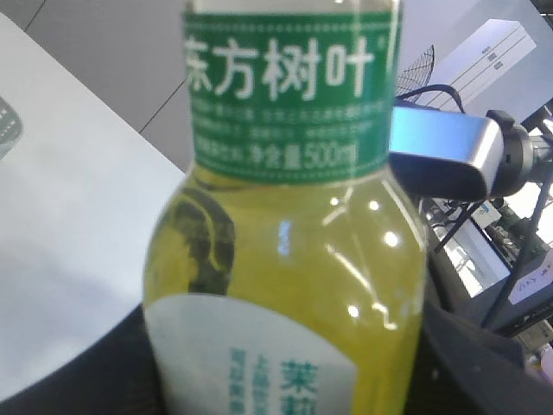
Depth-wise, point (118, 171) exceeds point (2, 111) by 22 centimeters.
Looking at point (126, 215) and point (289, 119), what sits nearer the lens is point (289, 119).
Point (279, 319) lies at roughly 6 centimeters from the camera.
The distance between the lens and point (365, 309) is 7 centimeters.
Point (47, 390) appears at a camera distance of 7 centimeters.
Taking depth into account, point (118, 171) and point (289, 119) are 58 centimeters apart.
